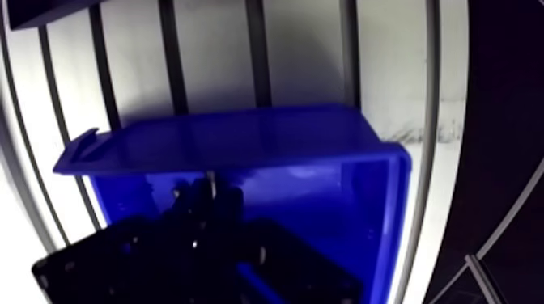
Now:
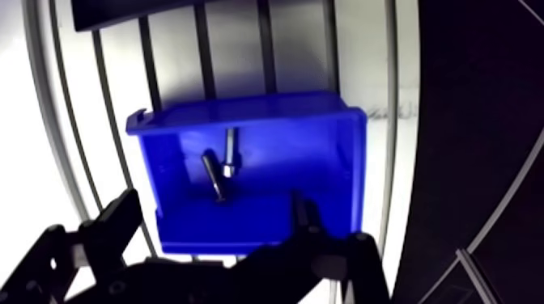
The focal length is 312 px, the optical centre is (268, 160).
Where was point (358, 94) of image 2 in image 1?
[386, 110]
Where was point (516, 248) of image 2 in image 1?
[525, 253]
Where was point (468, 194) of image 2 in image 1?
[479, 198]
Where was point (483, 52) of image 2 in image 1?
[498, 50]
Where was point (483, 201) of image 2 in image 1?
[494, 206]
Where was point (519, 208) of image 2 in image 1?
[530, 212]
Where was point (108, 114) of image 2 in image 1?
[63, 134]
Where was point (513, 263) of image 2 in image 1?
[522, 268]
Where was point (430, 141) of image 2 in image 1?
hidden
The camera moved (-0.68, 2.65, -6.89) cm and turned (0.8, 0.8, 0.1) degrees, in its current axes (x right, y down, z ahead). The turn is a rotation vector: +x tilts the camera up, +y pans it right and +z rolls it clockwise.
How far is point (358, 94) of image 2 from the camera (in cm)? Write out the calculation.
Same point in image 1: (386, 110)
Lens distortion: too large to triangulate
Depth by eye: about 23.9 cm
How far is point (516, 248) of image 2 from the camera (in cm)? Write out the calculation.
Same point in image 1: (525, 253)
Lens distortion: too large to triangulate
Depth by eye: about 136.8 cm
